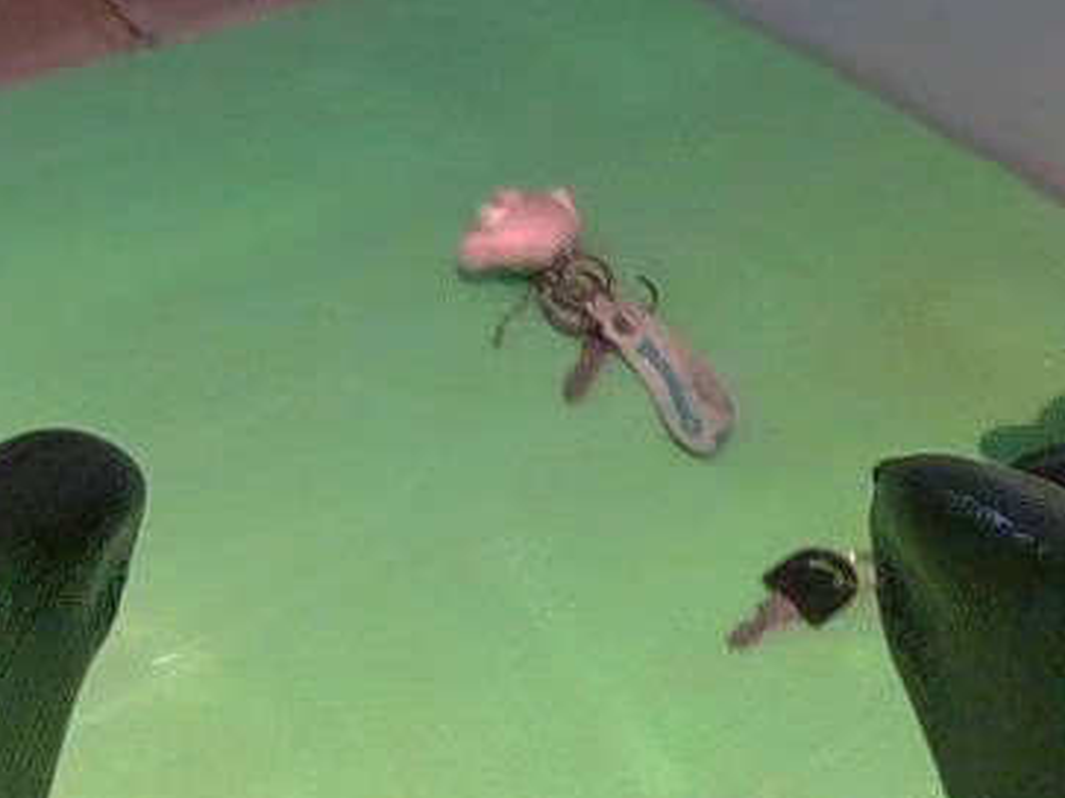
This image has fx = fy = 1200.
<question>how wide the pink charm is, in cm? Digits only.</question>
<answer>3.8</answer>
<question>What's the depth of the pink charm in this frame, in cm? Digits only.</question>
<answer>41.4</answer>
